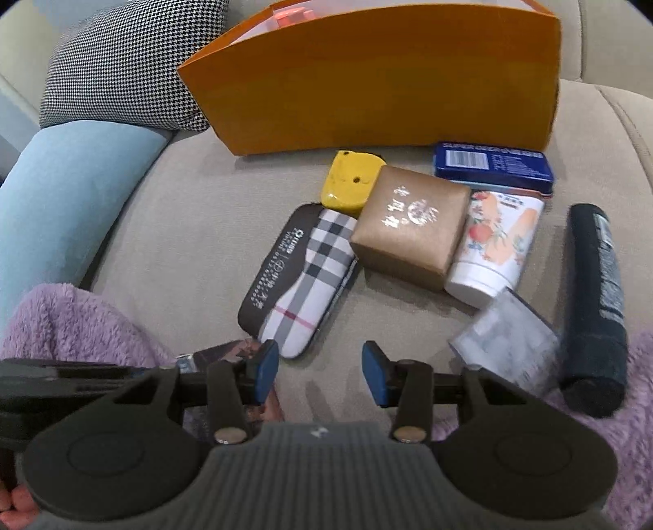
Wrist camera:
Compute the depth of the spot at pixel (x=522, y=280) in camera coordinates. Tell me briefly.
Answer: 17.0 cm or so.
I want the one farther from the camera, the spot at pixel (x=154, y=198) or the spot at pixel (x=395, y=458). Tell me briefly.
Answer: The more distant is the spot at pixel (x=154, y=198).
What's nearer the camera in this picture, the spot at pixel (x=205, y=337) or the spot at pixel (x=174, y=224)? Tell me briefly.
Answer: The spot at pixel (x=205, y=337) is in front.
